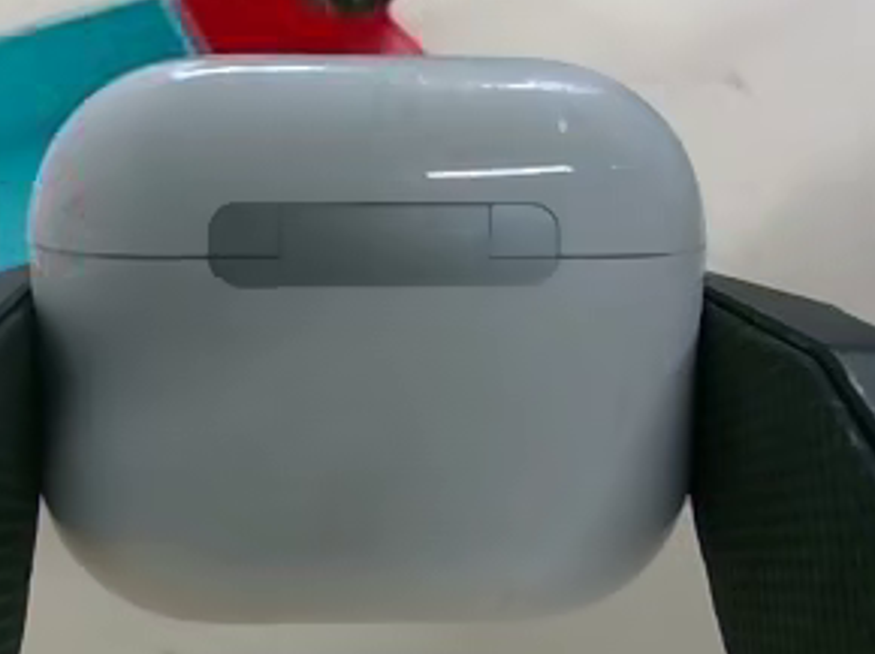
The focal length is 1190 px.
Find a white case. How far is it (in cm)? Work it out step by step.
Position in the image: (369, 323)
Edge pixels: (46, 340), (695, 340)
Span in pixels = 695 − 46 = 649 px
True span ≈ 5.0 cm
Depth = focal length × true span / span in pixels = 1190 × 5.0 / 649 = 9.2 cm
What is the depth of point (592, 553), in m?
0.091
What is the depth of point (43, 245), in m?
0.090
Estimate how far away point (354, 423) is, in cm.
8.9
